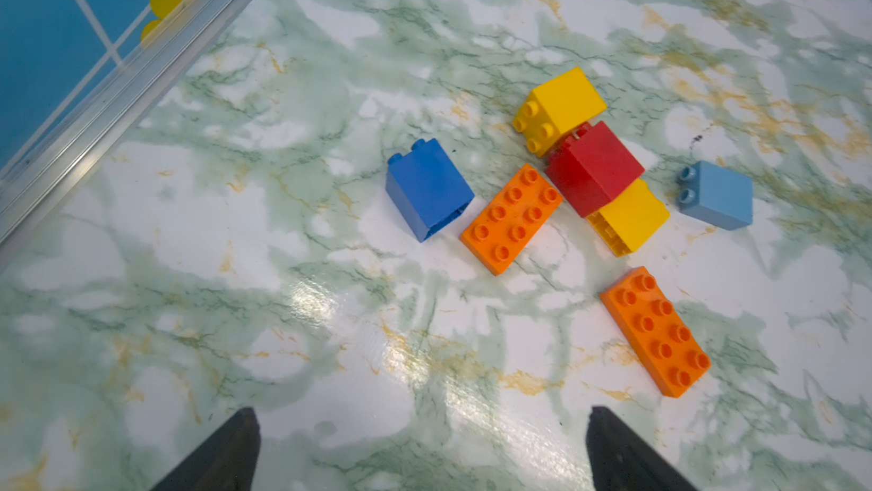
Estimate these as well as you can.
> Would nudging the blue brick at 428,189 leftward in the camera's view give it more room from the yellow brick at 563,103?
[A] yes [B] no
A
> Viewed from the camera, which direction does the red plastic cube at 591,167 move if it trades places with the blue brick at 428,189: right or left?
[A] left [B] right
A
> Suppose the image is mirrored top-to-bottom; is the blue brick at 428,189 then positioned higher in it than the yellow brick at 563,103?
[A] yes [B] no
A
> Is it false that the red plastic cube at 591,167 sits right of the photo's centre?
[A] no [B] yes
A
